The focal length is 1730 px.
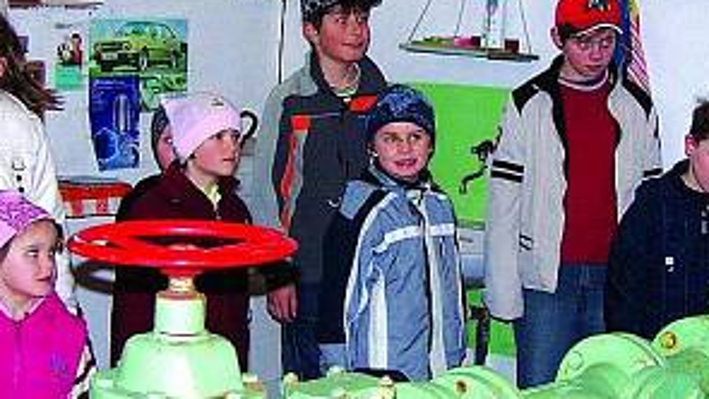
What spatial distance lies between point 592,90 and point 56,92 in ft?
6.48

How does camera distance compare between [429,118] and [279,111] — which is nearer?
[429,118]

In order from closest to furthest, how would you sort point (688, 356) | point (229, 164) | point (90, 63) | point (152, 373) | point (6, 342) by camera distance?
point (152, 373) < point (688, 356) < point (6, 342) < point (229, 164) < point (90, 63)

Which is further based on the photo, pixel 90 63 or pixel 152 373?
pixel 90 63

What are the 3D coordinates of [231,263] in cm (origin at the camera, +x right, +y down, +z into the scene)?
(-11, 6, 153)

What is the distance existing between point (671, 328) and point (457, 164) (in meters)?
4.33

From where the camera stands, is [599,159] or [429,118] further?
[599,159]

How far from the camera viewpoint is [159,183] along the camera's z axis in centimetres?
492

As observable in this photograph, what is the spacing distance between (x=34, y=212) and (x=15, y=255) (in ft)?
0.42

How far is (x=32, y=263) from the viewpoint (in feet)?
12.6

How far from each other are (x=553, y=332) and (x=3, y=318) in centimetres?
230

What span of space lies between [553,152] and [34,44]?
6.32 feet

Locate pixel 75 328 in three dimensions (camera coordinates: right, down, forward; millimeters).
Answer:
(-628, 291, 3971)

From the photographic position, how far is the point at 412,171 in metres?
4.46

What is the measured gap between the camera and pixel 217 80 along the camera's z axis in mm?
6899

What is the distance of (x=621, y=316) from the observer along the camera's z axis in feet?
17.4

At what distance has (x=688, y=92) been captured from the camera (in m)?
5.87

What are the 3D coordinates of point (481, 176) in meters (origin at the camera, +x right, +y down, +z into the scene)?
(0.47, -0.08, 6.41)

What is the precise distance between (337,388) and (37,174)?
127 inches

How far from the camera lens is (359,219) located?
4.45m

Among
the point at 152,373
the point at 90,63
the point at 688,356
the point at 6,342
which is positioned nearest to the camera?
the point at 152,373

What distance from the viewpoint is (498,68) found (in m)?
6.44

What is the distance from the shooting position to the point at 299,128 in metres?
5.48
